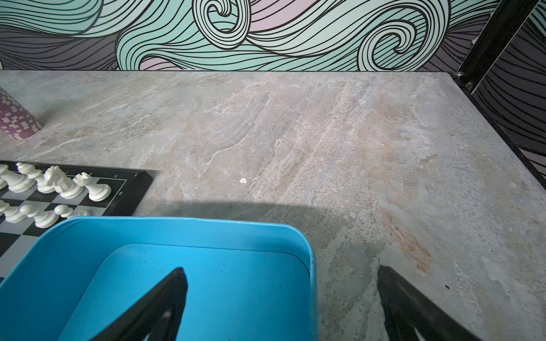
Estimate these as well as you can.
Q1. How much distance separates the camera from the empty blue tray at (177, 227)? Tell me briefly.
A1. It's about 5.5 inches away.

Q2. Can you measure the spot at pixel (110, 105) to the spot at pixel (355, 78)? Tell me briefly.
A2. Best guess: 17.3 inches.

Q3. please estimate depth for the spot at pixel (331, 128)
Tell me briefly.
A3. About 10.7 inches from the camera.

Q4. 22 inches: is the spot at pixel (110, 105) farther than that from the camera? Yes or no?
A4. No.

